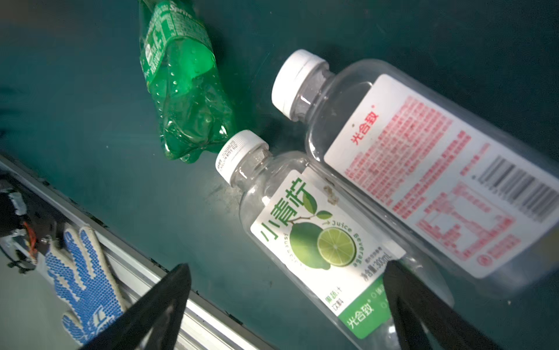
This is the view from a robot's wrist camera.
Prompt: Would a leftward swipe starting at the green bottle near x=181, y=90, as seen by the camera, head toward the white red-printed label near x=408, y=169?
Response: No.

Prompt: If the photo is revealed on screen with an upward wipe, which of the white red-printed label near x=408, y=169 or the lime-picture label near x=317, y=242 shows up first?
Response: The lime-picture label.

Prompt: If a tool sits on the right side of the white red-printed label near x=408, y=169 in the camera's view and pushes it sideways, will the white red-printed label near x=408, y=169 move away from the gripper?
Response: No.

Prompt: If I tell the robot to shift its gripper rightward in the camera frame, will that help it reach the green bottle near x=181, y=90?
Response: No.

